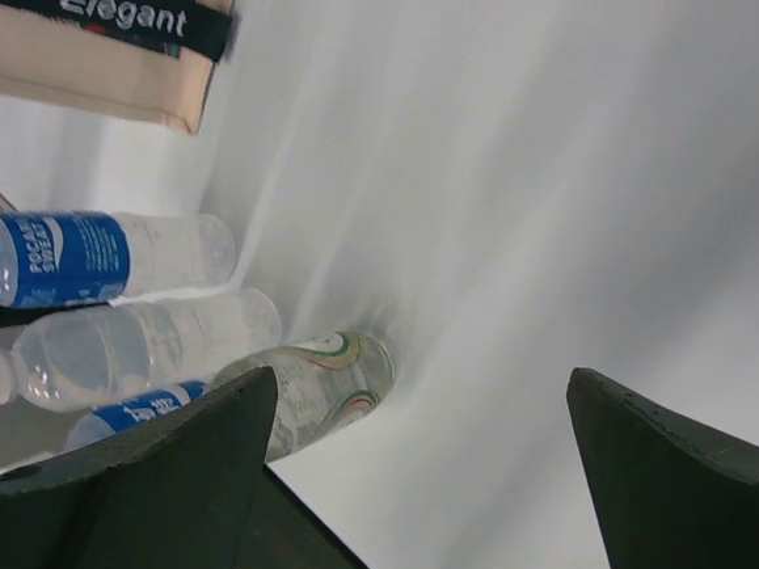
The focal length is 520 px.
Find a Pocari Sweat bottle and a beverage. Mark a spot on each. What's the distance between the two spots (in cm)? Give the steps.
Pocari Sweat bottle: pixel (62, 258), depth: about 32.6 cm
Beverage: pixel (336, 376), depth: about 31.7 cm
Offset in the image plane: about 19.4 cm
Depth offset = 32.6 - 31.7 = 0.9 cm
Straight-line distance = sqrt(offset in the image plane^2 + depth offset^2) = sqrt(19.4^2 + 0.9^2) = 19.4 cm
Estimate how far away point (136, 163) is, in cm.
49.8
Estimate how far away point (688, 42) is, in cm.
25.6
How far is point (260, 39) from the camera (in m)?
0.398
